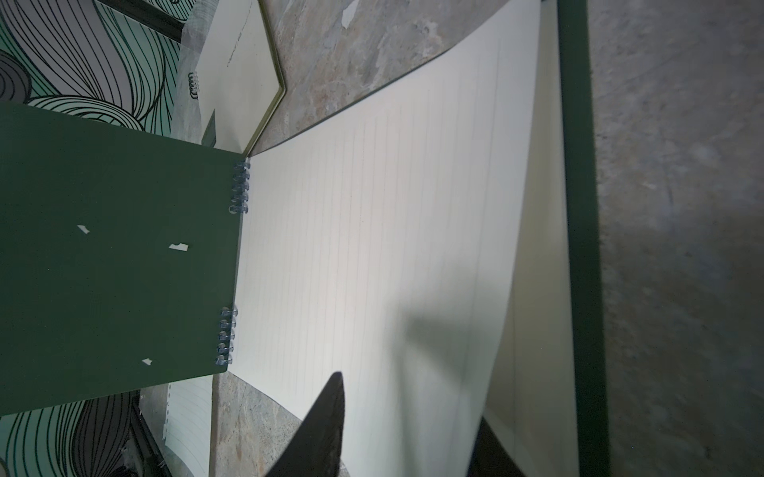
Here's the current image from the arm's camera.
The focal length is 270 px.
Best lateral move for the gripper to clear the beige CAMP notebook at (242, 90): right.
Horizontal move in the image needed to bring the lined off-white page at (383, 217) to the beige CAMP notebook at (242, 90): left.
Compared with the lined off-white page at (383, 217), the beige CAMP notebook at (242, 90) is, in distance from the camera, farther.
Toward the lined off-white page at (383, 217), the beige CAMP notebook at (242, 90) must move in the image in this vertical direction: down.
